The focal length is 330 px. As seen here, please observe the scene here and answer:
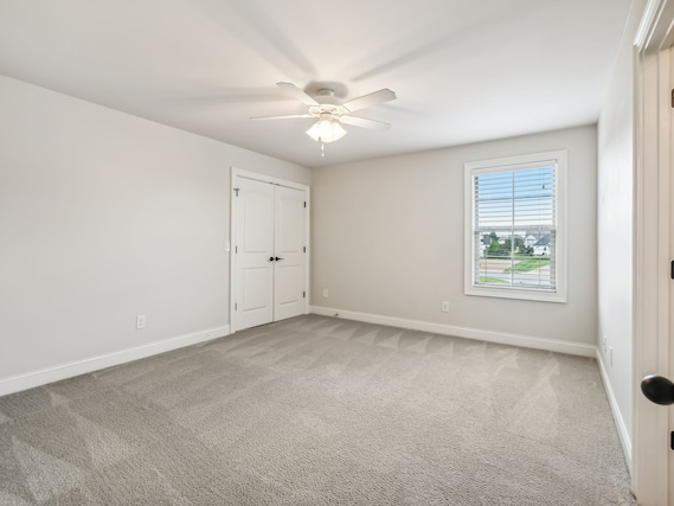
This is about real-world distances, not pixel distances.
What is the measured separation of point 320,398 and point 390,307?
8.26 feet

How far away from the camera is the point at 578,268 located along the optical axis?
371 cm

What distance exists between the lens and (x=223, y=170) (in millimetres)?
4252

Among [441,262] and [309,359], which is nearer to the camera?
[309,359]

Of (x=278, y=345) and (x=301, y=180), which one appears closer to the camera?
(x=278, y=345)

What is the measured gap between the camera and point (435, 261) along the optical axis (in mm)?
4561

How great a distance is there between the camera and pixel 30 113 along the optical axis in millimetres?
2659

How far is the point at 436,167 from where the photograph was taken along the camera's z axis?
178 inches

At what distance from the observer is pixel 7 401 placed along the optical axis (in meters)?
2.44

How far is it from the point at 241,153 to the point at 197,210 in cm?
105

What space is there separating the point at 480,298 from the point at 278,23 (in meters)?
3.69

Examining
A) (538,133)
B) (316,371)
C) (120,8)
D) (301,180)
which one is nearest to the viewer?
(120,8)

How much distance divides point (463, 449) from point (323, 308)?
3.74 m

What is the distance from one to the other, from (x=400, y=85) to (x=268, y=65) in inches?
42.0

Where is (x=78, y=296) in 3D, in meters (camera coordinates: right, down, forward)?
(-2.35, 0.40, 2.96)

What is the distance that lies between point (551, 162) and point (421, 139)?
4.77 ft

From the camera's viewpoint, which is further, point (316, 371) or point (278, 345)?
point (278, 345)

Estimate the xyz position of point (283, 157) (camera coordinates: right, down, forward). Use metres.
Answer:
(-0.80, -1.43, 4.96)

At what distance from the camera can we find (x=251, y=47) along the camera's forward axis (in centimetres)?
220

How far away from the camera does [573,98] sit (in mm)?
3005

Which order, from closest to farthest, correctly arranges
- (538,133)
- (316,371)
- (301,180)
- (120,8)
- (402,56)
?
(120,8) → (402,56) → (316,371) → (538,133) → (301,180)

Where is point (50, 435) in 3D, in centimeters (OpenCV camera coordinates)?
(-179, 114, 202)

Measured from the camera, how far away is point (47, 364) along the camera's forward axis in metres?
2.77
